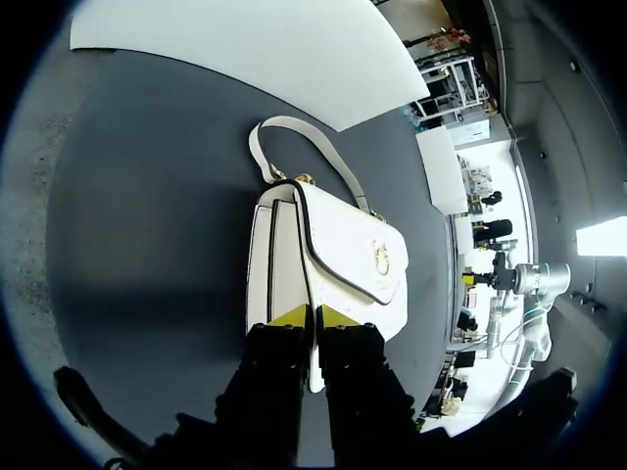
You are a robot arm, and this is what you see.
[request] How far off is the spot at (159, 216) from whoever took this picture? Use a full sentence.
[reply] In camera coordinates, the spot at (159, 216) has a depth of 115 mm.
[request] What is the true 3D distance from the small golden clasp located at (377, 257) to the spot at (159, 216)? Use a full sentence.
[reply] The straight-line distance between the small golden clasp located at (377, 257) and the spot at (159, 216) is 171 mm.
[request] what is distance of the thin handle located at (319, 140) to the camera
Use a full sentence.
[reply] The image puts the thin handle located at (319, 140) at a depth of 230 mm.
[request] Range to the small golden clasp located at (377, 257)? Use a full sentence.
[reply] The small golden clasp located at (377, 257) lies at roughly 166 mm from the camera.
